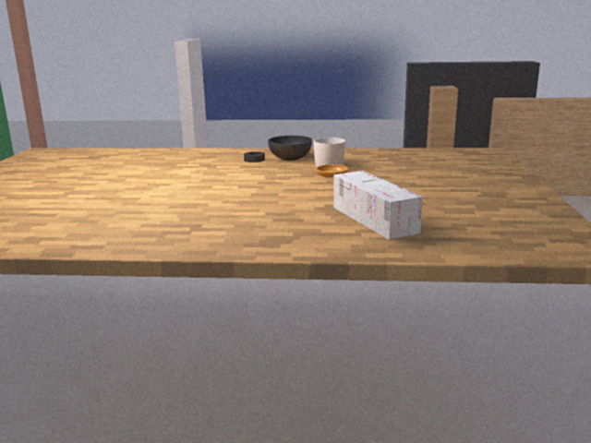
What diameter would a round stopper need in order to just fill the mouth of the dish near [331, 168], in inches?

3.0 in

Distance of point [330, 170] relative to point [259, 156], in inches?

8.8 in

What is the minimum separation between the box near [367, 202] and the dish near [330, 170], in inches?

7.8 in

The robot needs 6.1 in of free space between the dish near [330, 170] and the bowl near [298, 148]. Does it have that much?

No

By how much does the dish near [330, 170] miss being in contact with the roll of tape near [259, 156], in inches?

7.8 in

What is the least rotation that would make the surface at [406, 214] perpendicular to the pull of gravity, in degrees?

90°

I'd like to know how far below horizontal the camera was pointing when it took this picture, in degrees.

20°

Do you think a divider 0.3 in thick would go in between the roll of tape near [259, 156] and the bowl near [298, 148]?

Yes

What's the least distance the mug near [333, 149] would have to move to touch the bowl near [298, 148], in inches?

1.5 in

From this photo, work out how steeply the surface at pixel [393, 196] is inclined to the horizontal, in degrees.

0°

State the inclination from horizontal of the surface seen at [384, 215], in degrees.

90°

